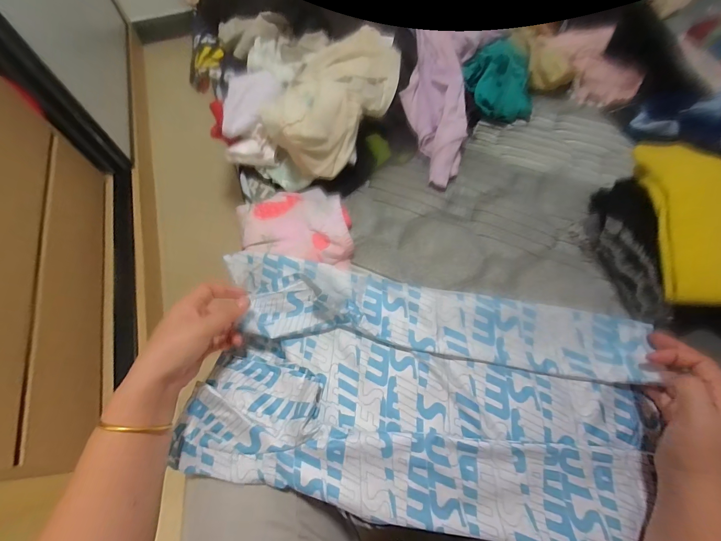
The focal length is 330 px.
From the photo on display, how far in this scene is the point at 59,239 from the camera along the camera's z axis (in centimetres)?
81.8

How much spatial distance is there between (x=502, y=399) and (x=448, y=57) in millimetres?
548

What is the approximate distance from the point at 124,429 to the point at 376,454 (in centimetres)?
25.7

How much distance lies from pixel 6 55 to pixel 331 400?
1.126 m

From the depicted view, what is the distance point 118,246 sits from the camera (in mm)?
975

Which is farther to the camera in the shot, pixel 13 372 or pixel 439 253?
pixel 13 372

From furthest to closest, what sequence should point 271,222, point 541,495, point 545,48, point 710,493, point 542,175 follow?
point 545,48 > point 542,175 > point 271,222 > point 541,495 > point 710,493

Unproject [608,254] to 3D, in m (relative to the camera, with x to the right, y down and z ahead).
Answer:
(0.340, -0.023, 0.449)

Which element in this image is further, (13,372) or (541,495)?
(13,372)

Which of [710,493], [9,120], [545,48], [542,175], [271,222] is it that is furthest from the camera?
[9,120]

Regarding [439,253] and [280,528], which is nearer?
[280,528]

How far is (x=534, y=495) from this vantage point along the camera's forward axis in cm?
35.9

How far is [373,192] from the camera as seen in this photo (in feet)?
1.763

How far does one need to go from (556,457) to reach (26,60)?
4.400 feet

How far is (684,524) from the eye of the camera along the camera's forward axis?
0.944 ft

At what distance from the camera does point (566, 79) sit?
0.616 meters

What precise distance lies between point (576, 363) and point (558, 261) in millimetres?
153

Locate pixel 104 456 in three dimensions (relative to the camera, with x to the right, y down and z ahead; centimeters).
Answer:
(-23.9, 17.4, 30.7)

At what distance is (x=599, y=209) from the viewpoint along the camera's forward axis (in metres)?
0.485

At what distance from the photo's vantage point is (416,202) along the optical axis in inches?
20.92

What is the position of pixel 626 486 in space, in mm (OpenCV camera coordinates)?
(289, 235, 357)

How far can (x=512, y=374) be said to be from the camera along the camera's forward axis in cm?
40.1

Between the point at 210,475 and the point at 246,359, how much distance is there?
0.132 meters
